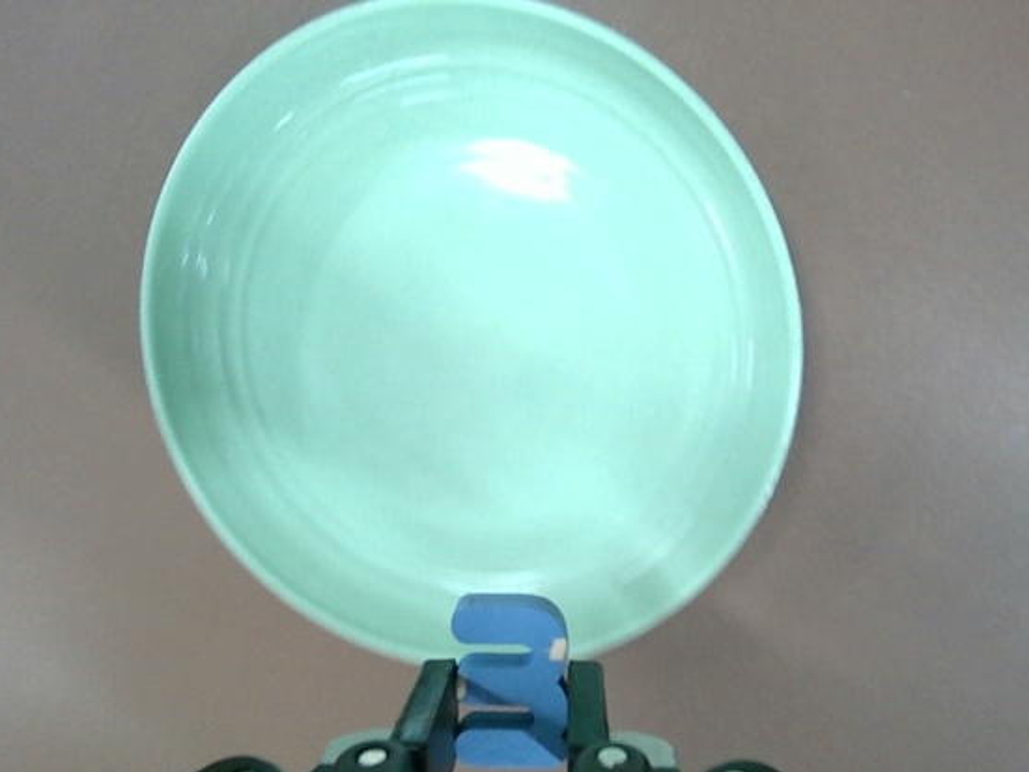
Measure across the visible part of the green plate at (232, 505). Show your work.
Actual size ≈ 19.6 cm
Opposite edges: (140, 330), (802, 330)
Size in pixels = 802 - 140 = 662 px
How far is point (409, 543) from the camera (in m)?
0.26
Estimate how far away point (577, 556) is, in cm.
24.5
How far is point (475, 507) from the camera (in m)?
0.25
